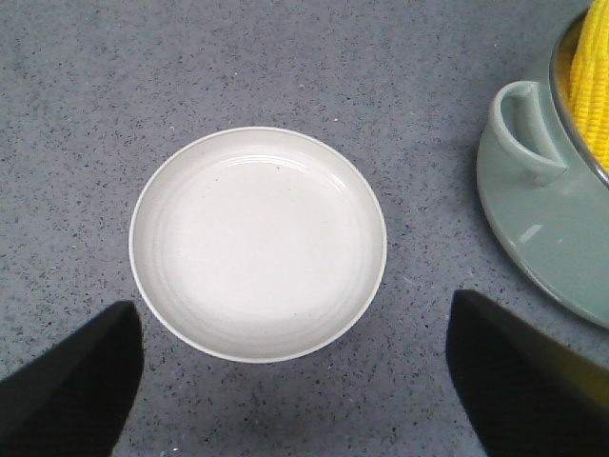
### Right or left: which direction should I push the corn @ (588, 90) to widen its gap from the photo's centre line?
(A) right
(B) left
A

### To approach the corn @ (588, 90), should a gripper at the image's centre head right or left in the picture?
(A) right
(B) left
A

